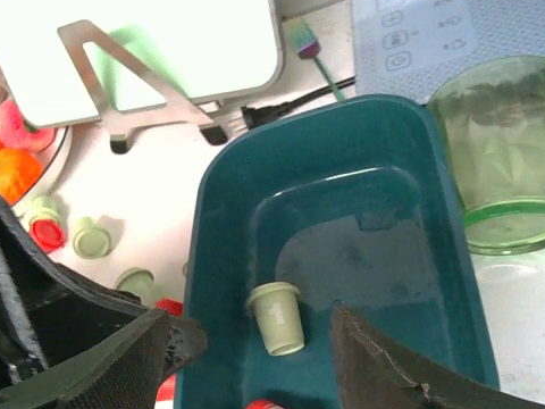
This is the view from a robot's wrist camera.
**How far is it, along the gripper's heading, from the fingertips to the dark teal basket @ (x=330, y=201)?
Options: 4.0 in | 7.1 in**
7.1 in

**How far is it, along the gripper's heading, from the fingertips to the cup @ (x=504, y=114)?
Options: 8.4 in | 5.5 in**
5.5 in

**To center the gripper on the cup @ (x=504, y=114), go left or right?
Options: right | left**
right

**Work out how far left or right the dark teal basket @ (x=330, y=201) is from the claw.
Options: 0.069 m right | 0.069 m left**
0.069 m right

